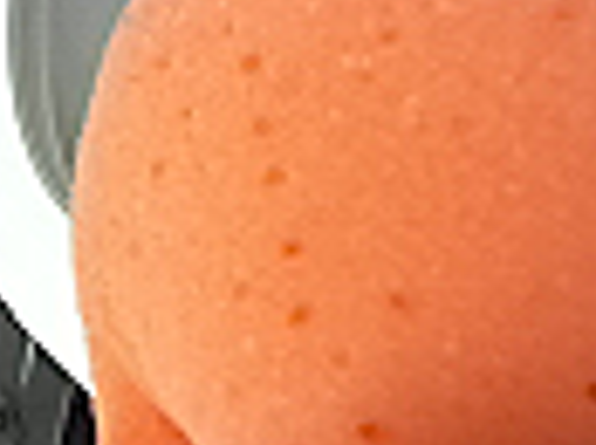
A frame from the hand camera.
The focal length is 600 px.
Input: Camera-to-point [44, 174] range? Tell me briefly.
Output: Approximately 33.8 cm.
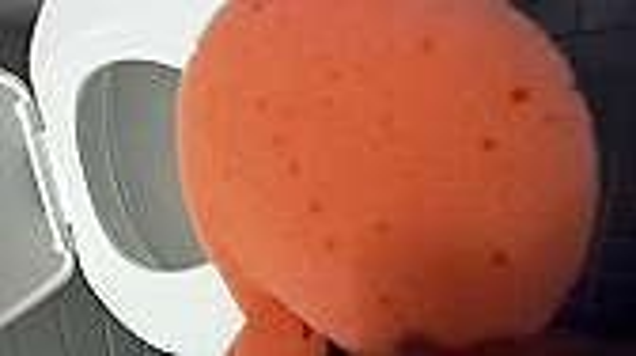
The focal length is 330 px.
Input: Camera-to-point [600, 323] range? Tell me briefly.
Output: Approximately 45.4 cm.
